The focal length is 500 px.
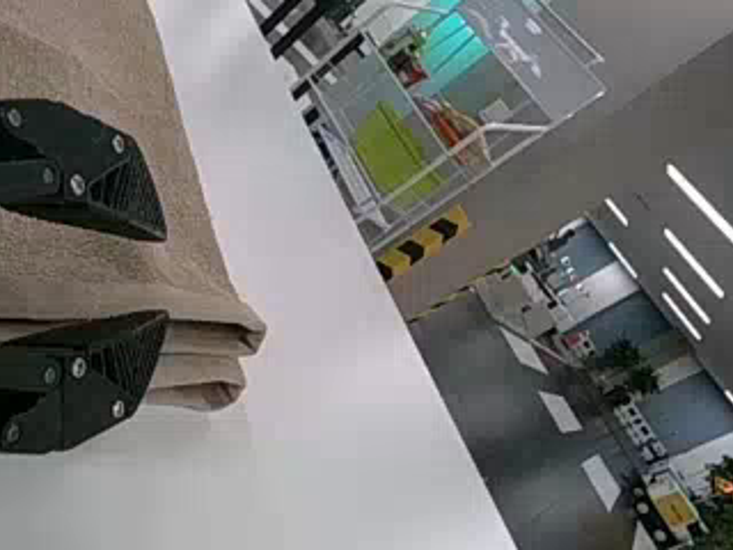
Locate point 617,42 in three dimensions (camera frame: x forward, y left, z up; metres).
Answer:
(2.170, -1.067, 0.995)

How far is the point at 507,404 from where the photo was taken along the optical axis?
4.543 metres

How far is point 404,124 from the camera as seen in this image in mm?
1789

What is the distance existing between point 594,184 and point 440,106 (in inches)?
49.28

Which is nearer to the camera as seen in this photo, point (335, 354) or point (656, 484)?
point (335, 354)

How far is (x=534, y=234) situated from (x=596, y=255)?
843.2 centimetres

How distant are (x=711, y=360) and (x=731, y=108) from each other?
385.75 inches

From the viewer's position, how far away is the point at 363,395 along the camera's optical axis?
41.8cm

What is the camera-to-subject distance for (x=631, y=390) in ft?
35.823

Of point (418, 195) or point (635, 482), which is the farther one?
point (635, 482)

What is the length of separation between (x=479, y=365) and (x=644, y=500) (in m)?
4.496

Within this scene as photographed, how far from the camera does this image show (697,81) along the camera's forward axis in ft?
7.083

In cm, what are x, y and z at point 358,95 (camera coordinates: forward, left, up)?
(223.0, 4.0, 80.9)

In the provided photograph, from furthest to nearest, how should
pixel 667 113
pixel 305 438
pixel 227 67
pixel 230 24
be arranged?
1. pixel 667 113
2. pixel 230 24
3. pixel 227 67
4. pixel 305 438

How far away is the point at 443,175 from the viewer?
1779mm

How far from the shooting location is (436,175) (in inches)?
68.99

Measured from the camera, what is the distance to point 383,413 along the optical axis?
1.419ft

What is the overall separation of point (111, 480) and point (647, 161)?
2917 mm

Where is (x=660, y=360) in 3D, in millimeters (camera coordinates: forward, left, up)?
(10831, -6198, -1815)

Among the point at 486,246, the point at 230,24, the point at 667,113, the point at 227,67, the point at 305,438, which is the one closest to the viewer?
the point at 305,438

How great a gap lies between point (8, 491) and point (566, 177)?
8.381 ft

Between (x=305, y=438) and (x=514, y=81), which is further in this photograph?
(x=514, y=81)

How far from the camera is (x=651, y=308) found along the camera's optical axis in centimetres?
1051.9
